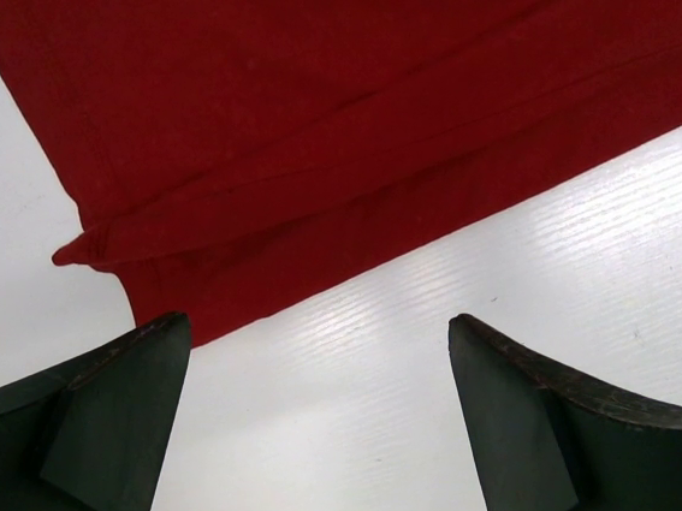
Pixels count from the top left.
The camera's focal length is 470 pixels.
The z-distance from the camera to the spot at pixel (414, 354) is 27cm.
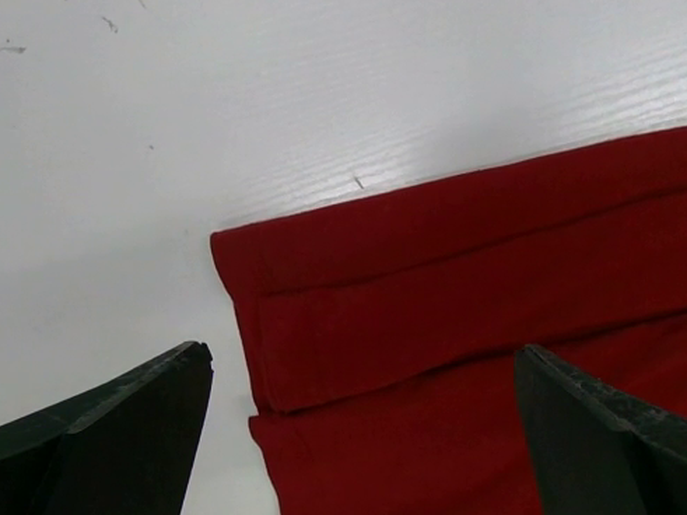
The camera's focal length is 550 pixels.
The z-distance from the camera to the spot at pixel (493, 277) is 26cm.
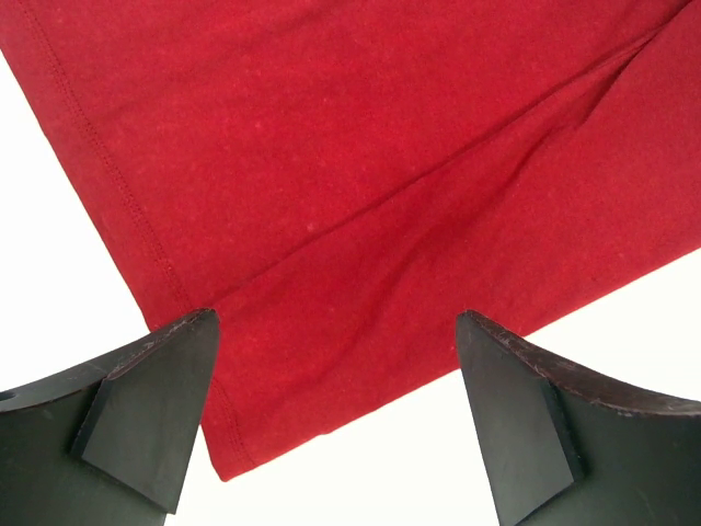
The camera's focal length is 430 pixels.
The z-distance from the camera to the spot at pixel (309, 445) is 29cm.
